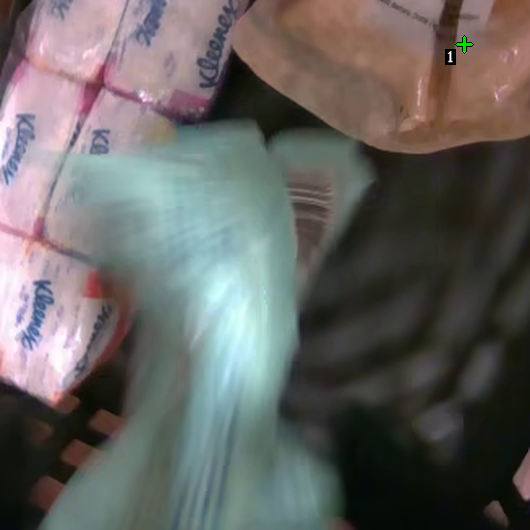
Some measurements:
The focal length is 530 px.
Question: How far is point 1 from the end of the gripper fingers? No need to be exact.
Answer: Estimated at 130 millimeters.

